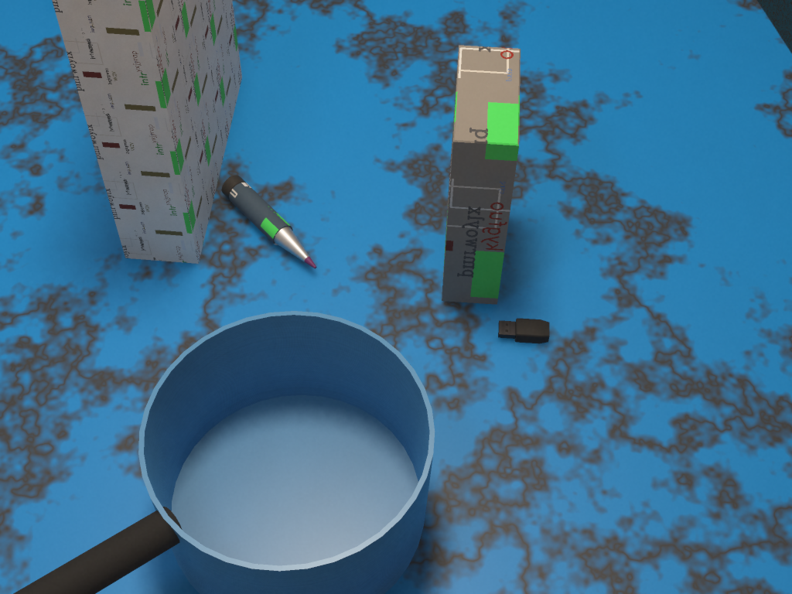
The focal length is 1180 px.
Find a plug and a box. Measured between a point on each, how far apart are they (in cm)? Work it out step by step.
Plug: at (524, 330), depth ≈ 82.6 cm
Box: at (481, 172), depth ≈ 73.8 cm
Gap across the image ≈ 10.8 cm
Depth gap = 82.6 − 73.8 = 8.8 cm
Straight-line distance = √(gap across the image² + depth gap²) = √(10.8² + 8.8²) = 13.9 cm
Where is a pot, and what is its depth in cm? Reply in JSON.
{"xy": [277, 465], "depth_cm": 76.9}
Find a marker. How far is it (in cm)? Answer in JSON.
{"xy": [264, 217], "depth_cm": 87.4}
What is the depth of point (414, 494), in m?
0.657
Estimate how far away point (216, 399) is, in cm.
76.7
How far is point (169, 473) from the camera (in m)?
0.744
